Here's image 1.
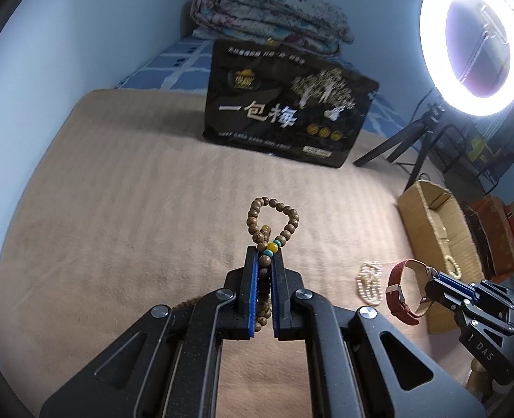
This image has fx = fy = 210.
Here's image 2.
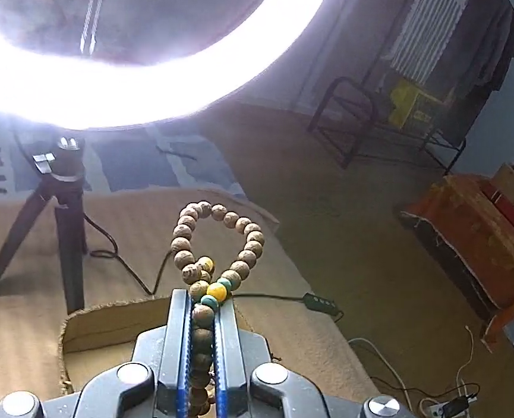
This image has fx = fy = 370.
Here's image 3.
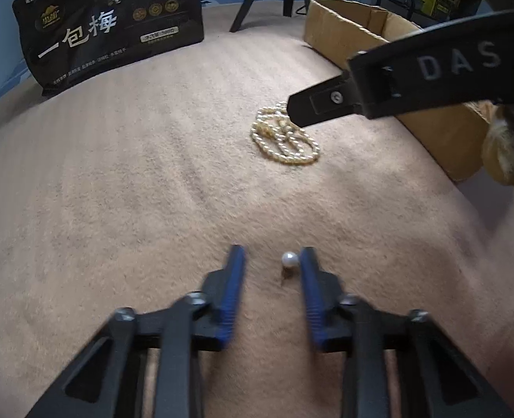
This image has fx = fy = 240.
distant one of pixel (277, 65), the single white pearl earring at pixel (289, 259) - pixel (277, 65)
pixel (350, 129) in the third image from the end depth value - 11.1 inches
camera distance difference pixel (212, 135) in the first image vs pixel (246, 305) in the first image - 8.6 inches
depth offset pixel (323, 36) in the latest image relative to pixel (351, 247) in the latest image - 3.1 inches
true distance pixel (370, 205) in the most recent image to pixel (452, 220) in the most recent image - 3.1 inches
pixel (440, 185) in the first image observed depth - 17.4 inches
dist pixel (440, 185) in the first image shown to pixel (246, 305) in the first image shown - 26.4 inches
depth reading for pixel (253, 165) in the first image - 11.5 inches
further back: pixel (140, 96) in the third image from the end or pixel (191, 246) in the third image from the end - pixel (140, 96) in the third image from the end
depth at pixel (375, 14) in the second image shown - 76.2 inches
